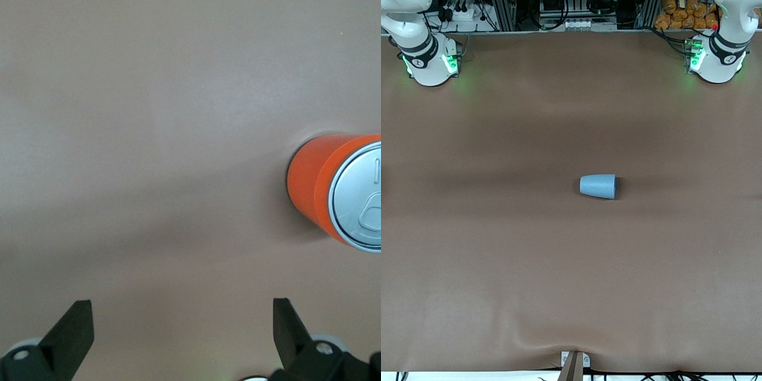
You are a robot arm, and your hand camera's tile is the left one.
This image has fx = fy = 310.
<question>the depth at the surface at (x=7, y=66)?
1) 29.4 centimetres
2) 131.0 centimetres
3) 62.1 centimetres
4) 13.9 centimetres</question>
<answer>3)</answer>
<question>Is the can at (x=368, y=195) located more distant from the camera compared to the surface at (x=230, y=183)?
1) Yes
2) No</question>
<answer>2)</answer>
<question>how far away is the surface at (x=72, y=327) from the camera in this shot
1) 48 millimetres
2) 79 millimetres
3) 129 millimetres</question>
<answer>3)</answer>
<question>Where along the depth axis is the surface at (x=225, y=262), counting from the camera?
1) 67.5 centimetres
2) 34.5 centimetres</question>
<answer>1)</answer>
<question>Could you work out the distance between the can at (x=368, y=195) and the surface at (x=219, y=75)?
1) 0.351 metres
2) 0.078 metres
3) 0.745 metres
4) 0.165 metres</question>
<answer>1)</answer>
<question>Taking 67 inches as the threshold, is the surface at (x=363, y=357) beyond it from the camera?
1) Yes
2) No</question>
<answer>2)</answer>
